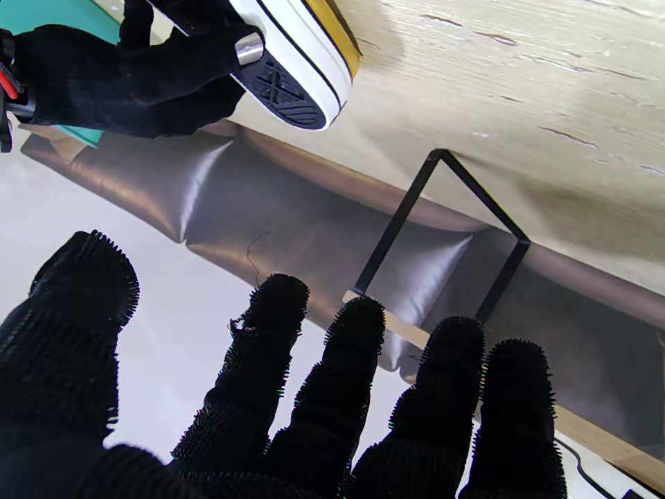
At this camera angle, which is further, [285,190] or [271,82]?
[285,190]

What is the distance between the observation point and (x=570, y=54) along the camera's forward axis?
0.203 metres

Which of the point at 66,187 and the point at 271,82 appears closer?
the point at 271,82

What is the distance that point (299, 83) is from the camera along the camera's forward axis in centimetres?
24.1

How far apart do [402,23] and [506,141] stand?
0.407 ft

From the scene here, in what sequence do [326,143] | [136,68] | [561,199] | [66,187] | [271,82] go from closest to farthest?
[136,68]
[271,82]
[561,199]
[326,143]
[66,187]

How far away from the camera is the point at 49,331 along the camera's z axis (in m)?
0.057

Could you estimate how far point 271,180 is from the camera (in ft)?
1.944

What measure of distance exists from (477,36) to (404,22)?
0.042 metres

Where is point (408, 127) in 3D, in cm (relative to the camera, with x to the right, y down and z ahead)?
(6.7, -11.1, 36.1)

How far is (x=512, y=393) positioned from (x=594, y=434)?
145 millimetres

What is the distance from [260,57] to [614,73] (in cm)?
18.1

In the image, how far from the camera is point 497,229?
19.35 inches

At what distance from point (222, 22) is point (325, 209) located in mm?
355

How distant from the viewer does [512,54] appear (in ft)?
0.726

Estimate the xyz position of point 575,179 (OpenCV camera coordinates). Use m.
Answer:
(0.177, -0.051, 0.307)

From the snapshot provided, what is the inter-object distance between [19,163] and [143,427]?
52.8 centimetres

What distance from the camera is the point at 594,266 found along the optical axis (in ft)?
1.440

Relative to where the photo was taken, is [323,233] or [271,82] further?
[323,233]

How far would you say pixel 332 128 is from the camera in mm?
454

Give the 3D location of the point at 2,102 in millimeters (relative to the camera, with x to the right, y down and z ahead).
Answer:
(-162, -72, 168)

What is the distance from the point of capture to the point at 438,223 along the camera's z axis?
51.4 cm

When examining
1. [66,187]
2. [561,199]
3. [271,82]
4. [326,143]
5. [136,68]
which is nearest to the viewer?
[136,68]
